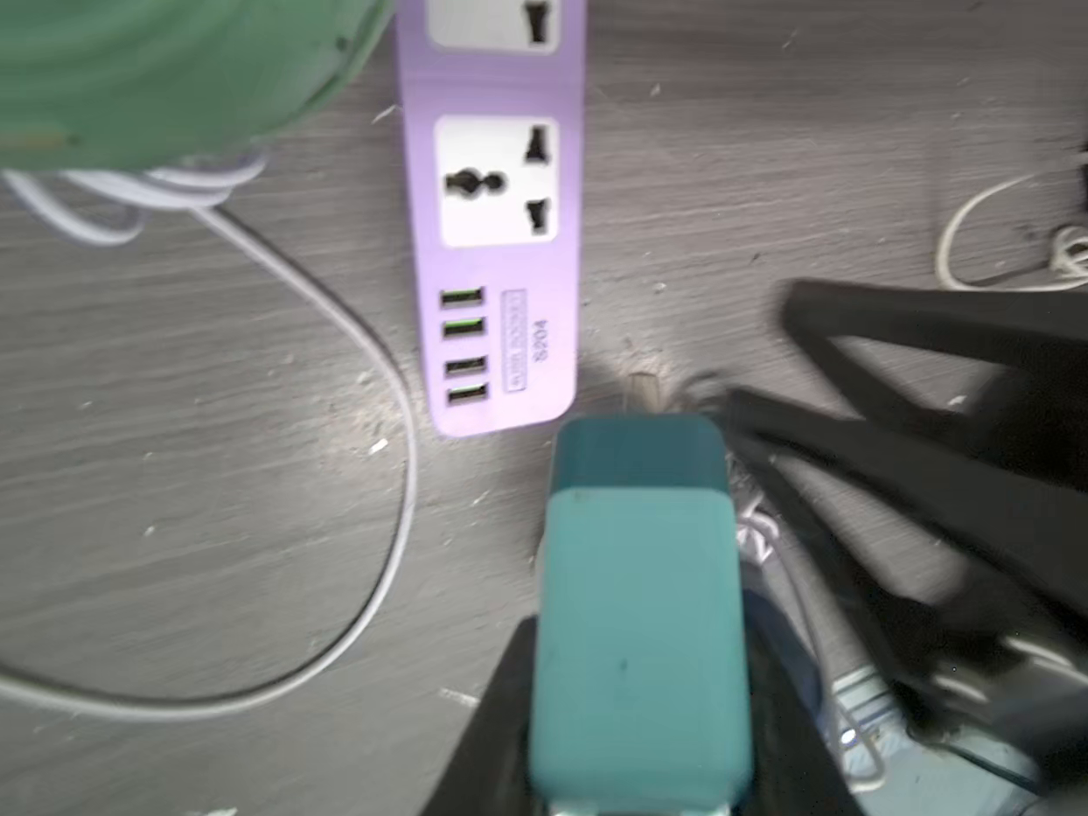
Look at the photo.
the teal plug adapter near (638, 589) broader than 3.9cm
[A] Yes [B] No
[B]
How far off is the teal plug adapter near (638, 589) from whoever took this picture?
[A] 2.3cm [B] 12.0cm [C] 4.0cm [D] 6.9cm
[D]
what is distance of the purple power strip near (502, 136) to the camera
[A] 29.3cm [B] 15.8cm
[B]
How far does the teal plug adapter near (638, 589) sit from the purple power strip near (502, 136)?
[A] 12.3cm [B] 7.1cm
[A]
